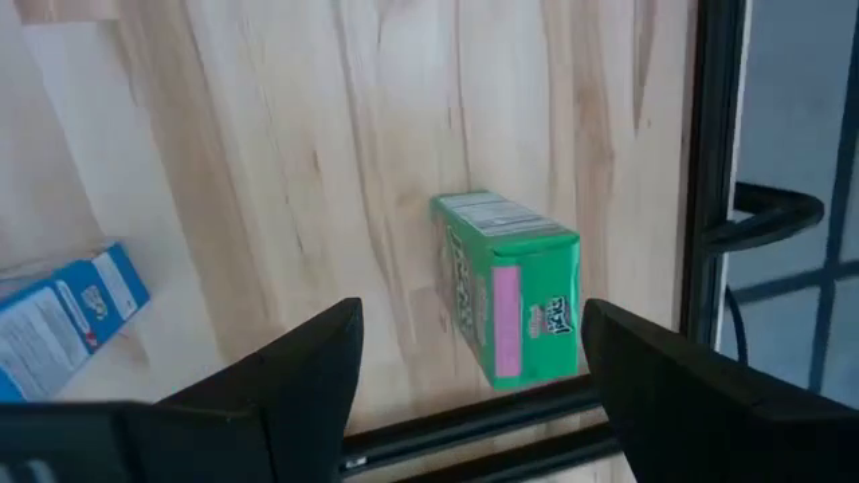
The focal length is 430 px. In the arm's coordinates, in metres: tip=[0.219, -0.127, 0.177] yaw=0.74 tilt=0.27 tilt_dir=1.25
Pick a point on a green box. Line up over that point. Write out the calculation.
Green box: at (508, 307)
Spot straight below the gripper: (383, 210)
Error right in the picture ~ 0.038 m
Error up in the picture ~ -0.025 m
Picture right, in the arm's axes = (cos(yaw), sin(yaw)) = (cos(0.74), sin(0.74)) = (0.738, 0.674)
Picture up, in the arm's axes = (-sin(yaw), cos(yaw)) = (-0.674, 0.738)
Move = error right * picture right + error up * picture up = 0.038 * (0.738, 0.674) + (-0.025) * (-0.674, 0.738) = (0.045, 0.007) m
New position = tip + move = (0.219, -0.127) + (0.045, 0.007) = (0.264, -0.120) m
Distance to move = sqrt(0.045**2 + 0.007**2) = 0.046 m
Lined up before moving (within 0.02 m)? 0.046 >= 0.02, so no
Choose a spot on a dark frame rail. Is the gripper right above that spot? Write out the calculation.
Dark frame rail: at (710, 201)
Spot straight below the gripper: (383, 210)
Error right in the picture ~ 0.251 m
Error up in the picture ~ 0.002 m
Picture right, in the arm's axes = (cos(yaw), sin(yaw)) = (cos(0.74), sin(0.74)) = (0.738, 0.674)
Picture up, in the arm's axes = (-sin(yaw), cos(yaw)) = (-0.674, 0.738)
Move = error right * picture right + error up * picture up = 0.251 * (0.738, 0.674) + 0.002 * (-0.674, 0.738) = (0.184, 0.171) m
New position = tip + move = (0.219, -0.127) + (0.184, 0.171) = (0.403, 0.044) m
Distance to move = sqrt(0.184**2 + 0.171**2) = 0.251 m
Lined up (within 0.02 m)? 0.251 >= 0.02, so no
